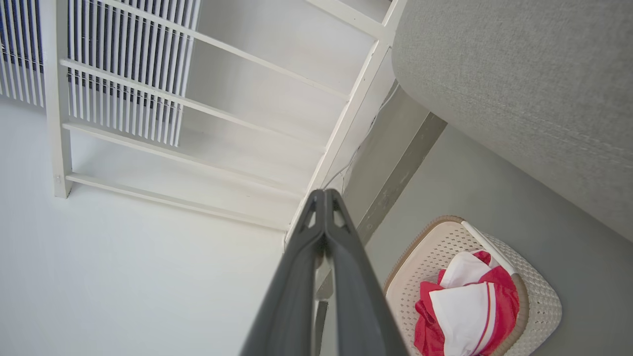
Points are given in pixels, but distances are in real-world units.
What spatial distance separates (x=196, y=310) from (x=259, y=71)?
36.64 inches

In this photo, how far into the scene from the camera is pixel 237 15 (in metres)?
0.829

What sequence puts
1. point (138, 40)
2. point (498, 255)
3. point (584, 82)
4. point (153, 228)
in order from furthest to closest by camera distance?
point (153, 228), point (138, 40), point (498, 255), point (584, 82)

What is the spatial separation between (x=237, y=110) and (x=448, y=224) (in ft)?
2.865

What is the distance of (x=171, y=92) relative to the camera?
2.436 ft

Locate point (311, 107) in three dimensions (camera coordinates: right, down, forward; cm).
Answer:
(-2.8, -29.1, 102.6)

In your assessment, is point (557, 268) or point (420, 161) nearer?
point (557, 268)

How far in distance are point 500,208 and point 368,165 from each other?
0.497m

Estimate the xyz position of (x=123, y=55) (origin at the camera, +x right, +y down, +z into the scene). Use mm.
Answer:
(-558, -345, 670)

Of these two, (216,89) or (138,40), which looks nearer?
(138,40)

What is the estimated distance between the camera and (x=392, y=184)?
79.1cm

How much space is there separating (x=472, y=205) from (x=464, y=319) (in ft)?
0.787

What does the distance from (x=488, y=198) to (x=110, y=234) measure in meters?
1.169

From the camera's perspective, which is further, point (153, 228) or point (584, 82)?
point (153, 228)

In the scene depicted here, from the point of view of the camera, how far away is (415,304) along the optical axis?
20.54 inches

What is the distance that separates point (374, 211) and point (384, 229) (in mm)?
66

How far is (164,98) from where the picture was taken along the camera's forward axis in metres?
0.721

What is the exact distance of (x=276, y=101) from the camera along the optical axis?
1.001 metres

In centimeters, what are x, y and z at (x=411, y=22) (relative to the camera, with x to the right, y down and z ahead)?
(14.0, -23.2, 36.2)

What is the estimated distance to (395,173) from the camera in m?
0.772

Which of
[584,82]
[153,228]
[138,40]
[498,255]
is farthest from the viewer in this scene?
[153,228]

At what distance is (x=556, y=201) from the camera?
400mm

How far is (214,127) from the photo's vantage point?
101.1 cm
